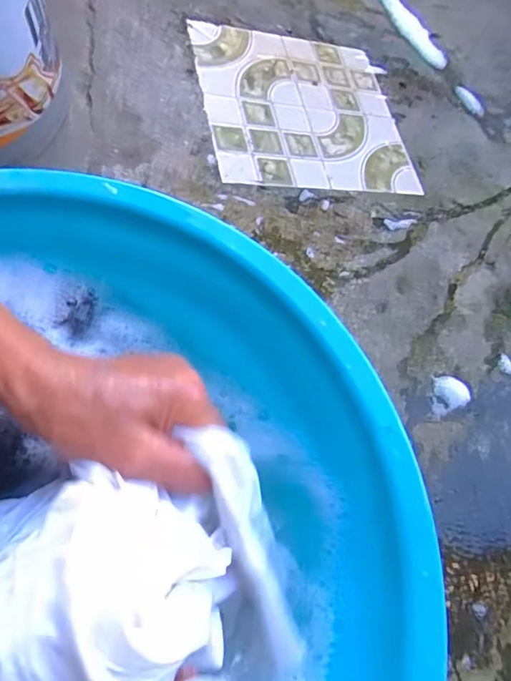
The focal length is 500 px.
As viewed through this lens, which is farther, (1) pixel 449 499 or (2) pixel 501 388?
(2) pixel 501 388

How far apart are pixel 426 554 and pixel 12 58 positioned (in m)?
0.53

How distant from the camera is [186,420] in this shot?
27.4 cm

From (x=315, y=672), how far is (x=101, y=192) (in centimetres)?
32.6

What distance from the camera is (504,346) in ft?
1.87

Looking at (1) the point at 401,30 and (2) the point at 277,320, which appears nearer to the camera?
(2) the point at 277,320

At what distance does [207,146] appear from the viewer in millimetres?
622

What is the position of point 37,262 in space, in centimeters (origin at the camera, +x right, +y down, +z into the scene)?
(-15.9, -5.7, 36.8)

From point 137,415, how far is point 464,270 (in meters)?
0.52

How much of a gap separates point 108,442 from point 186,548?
6.6cm

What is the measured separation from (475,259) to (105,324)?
0.50 metres

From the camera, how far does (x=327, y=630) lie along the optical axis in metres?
0.30

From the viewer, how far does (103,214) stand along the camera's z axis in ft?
1.11

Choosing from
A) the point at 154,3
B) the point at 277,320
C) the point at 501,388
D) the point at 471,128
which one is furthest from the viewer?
the point at 471,128

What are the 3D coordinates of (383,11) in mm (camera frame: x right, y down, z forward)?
(224, -577, 883)

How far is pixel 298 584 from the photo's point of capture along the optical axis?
319 mm

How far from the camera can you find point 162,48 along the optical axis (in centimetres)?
66.3

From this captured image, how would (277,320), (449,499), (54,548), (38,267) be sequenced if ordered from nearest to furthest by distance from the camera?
(54,548)
(277,320)
(38,267)
(449,499)

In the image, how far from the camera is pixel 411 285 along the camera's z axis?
1.997ft

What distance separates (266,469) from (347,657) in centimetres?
12.1

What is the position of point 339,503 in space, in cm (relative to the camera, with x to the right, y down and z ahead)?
(5.3, 10.2, 31.4)

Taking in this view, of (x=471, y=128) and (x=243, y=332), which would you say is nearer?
(x=243, y=332)

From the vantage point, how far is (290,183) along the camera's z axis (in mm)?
634
